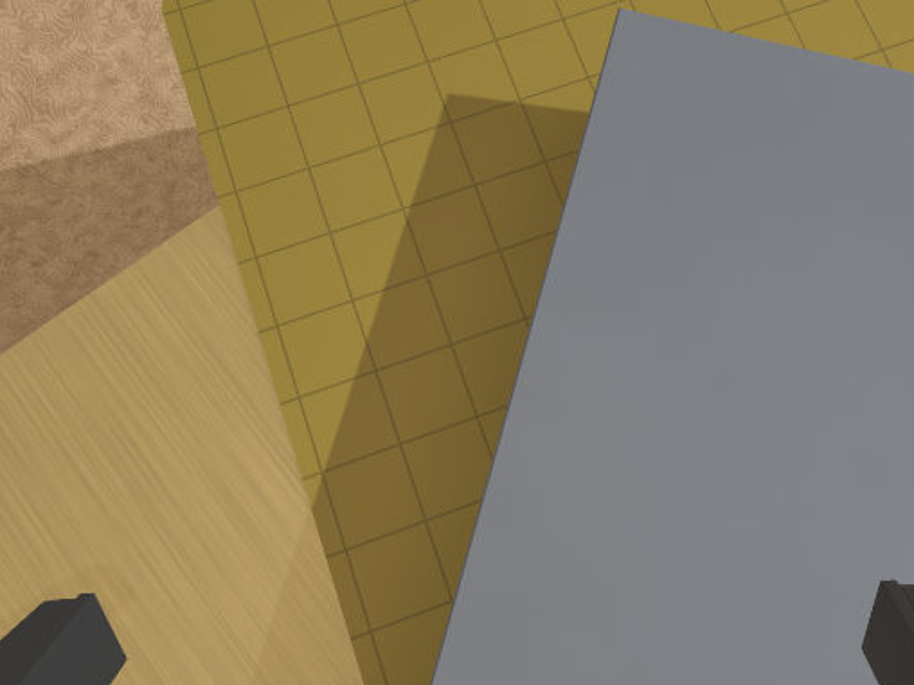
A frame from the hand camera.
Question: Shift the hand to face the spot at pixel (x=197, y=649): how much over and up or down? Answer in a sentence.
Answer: The alignment correction needed for the spot at pixel (x=197, y=649) in the end effector's frame is 10.3 cm left and 10.6 cm down.

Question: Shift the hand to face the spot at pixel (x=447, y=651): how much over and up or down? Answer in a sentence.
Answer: The alignment correction needed for the spot at pixel (x=447, y=651) in the end effector's frame is 1.8 cm left and 6.9 cm down.

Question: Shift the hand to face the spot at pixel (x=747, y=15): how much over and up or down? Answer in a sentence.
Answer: The alignment correction needed for the spot at pixel (x=747, y=15) in the end effector's frame is 7.8 cm right and 6.2 cm up.

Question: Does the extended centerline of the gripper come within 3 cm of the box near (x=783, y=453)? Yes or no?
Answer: No

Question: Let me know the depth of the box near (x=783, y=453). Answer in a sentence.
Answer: The image puts the box near (x=783, y=453) at a depth of 17.5 cm.

